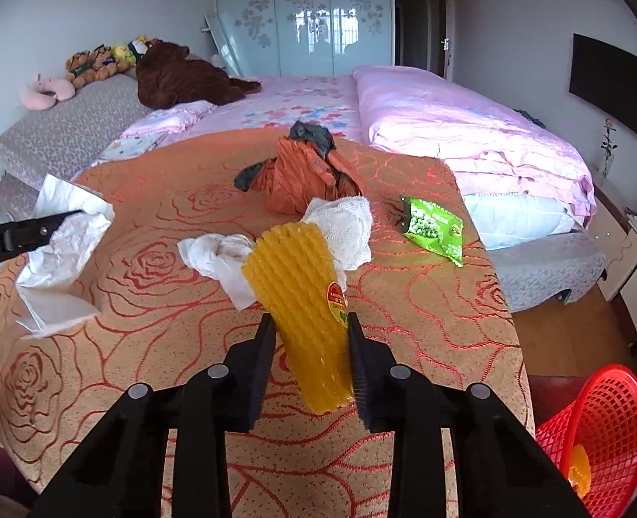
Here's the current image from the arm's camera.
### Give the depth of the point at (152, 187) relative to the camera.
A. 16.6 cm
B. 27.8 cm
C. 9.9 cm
B.

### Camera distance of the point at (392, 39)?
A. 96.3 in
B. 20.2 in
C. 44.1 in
A.

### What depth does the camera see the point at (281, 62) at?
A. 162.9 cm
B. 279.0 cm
B.

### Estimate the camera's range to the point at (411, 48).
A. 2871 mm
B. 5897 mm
A.

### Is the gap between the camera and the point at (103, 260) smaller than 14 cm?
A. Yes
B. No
B.

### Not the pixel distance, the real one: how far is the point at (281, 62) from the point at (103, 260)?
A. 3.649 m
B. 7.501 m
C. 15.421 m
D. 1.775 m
A.

